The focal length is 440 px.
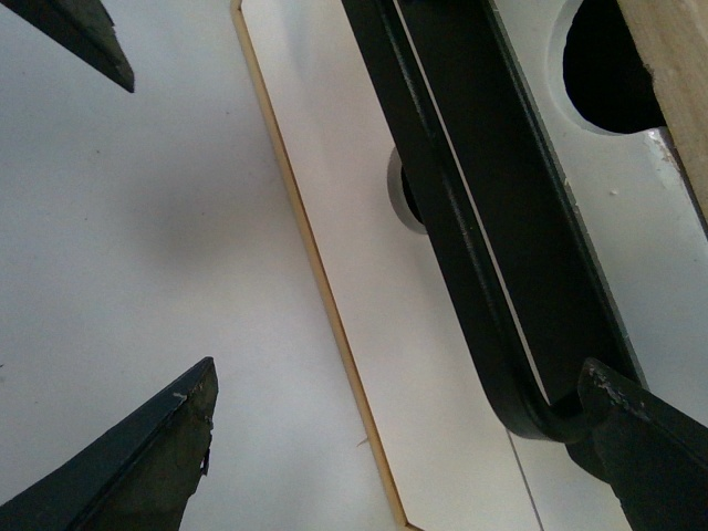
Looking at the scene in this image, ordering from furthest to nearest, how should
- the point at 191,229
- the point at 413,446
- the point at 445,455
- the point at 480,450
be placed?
the point at 191,229
the point at 413,446
the point at 445,455
the point at 480,450

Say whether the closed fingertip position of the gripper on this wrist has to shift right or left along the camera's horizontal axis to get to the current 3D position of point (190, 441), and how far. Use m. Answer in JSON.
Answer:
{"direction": "left", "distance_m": 0.040}

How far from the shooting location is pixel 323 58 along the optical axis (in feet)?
0.674

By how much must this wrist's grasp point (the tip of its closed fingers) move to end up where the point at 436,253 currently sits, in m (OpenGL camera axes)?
(0.014, 0.027, -0.017)

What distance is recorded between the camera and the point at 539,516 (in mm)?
156

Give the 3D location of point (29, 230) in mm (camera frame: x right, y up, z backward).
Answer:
(-155, 19, -208)

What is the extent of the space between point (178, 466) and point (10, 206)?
0.192m

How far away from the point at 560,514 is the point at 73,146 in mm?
272

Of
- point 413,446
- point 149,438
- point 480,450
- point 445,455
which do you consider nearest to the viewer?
point 149,438

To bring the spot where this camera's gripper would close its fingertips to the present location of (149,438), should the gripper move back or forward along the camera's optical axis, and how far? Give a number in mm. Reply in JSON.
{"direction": "back", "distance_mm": 28}

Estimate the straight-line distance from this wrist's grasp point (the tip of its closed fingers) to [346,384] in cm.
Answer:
17.1

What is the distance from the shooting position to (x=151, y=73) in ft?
0.835

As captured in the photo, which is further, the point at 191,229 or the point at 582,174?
the point at 191,229

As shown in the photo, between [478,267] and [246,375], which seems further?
[246,375]

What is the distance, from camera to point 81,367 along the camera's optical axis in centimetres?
20.4

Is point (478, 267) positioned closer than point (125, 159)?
Yes

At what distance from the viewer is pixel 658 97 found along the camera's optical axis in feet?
0.319

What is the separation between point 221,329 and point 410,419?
110 mm

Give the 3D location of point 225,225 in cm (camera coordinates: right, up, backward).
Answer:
(-7.4, 2.6, -25.3)

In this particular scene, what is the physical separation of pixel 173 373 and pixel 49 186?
11.1cm

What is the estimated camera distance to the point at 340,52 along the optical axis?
0.633 ft

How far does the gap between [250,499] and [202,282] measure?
0.115m

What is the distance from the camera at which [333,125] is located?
0.697ft

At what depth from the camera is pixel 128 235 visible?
0.228 metres

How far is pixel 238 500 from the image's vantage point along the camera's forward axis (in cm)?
22.1

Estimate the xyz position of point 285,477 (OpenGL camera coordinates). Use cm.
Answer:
(-3.7, -11.0, -23.4)
